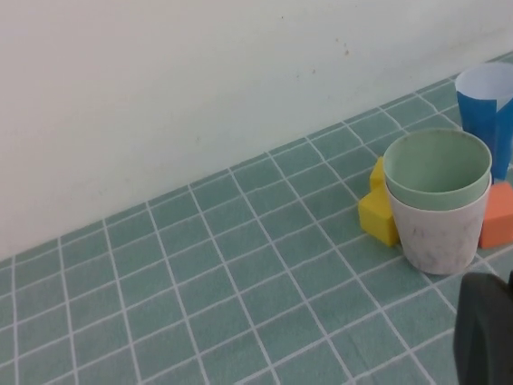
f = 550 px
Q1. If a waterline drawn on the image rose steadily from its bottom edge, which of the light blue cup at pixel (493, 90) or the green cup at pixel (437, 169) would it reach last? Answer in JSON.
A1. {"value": "the light blue cup"}

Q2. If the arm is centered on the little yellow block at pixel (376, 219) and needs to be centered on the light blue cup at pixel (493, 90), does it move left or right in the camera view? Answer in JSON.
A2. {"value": "right"}

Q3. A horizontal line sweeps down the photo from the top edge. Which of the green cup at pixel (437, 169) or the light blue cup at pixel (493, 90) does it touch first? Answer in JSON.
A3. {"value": "the light blue cup"}

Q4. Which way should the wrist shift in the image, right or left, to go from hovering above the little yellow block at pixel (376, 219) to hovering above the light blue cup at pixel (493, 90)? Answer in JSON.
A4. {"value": "right"}

